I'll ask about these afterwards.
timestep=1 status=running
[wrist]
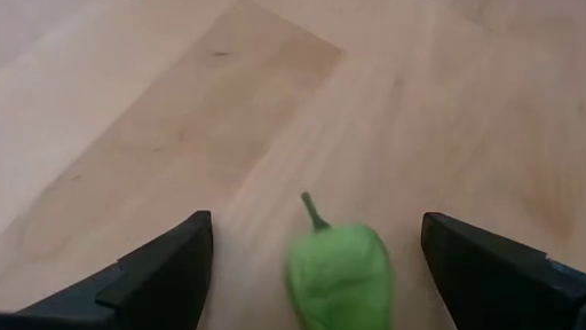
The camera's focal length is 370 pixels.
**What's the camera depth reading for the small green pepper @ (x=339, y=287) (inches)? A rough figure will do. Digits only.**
4

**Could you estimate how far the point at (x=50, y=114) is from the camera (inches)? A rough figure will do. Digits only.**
4

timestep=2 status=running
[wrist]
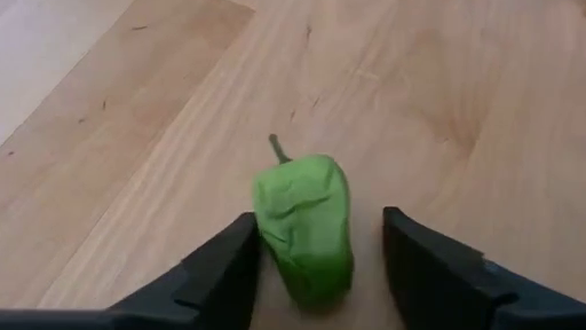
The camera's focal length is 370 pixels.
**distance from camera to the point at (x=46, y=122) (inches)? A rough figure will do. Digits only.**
5

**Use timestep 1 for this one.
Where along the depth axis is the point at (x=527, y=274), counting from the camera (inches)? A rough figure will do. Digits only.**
3

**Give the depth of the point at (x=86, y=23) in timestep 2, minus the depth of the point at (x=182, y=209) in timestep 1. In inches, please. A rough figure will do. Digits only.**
1

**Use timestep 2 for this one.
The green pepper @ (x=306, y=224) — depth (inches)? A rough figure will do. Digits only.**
3

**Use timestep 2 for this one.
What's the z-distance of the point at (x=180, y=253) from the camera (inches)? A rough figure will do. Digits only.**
4

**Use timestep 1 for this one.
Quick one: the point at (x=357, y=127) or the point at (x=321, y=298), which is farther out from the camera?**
point at (x=357, y=127)

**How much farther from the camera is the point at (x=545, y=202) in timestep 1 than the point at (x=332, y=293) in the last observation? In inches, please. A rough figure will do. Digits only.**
1

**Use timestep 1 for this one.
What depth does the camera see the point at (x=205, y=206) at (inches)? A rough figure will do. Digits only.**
4

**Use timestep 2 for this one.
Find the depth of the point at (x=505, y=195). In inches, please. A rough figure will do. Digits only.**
4

